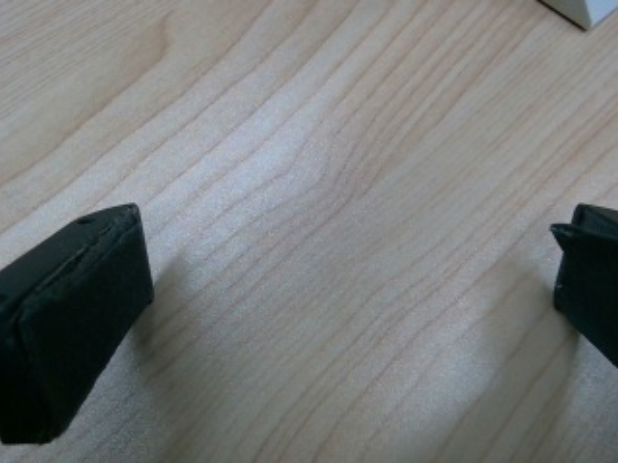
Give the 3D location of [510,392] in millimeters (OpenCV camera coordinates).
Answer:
(43, 35, 88)

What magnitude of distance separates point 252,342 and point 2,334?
50 millimetres

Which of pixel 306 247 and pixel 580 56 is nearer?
pixel 306 247

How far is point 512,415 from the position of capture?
3.41 inches

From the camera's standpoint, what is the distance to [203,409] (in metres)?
0.09

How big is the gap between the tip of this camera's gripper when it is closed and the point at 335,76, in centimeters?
4.9

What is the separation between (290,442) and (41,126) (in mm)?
105

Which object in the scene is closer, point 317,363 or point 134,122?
point 317,363

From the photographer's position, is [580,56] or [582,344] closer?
[582,344]

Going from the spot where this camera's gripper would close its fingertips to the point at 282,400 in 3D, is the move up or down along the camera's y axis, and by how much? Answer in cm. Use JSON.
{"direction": "down", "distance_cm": 3.4}

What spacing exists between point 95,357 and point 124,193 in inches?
2.05

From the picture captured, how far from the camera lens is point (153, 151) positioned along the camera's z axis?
0.11 meters

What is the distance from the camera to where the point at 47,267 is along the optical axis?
2.45 inches

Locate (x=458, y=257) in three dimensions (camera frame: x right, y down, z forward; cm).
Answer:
(3.6, 0.6, 10.0)

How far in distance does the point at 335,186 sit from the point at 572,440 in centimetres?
7.7

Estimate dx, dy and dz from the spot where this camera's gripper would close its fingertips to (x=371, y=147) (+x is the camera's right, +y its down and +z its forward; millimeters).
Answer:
(3, -25, 1)

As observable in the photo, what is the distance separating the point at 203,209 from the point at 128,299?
3.5 centimetres

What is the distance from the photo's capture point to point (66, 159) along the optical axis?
11.3cm

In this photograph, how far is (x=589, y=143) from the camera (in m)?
0.11

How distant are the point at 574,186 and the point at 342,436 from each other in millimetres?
85

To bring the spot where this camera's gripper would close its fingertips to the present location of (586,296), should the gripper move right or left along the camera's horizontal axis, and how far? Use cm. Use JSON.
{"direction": "right", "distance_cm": 3.9}

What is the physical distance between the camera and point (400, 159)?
110mm

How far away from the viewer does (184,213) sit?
0.11 m

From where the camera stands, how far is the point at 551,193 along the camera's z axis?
0.347 feet

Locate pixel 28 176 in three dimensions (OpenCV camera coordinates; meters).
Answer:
(-0.073, -0.014, 0.111)
